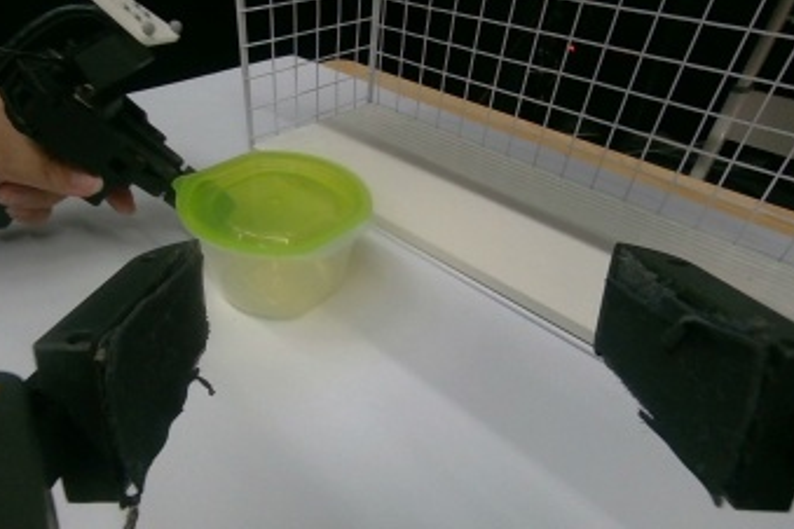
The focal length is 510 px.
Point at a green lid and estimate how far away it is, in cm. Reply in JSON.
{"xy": [270, 204], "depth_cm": 32.8}
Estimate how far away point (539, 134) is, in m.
0.521
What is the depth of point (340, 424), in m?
0.241
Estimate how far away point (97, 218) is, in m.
0.367
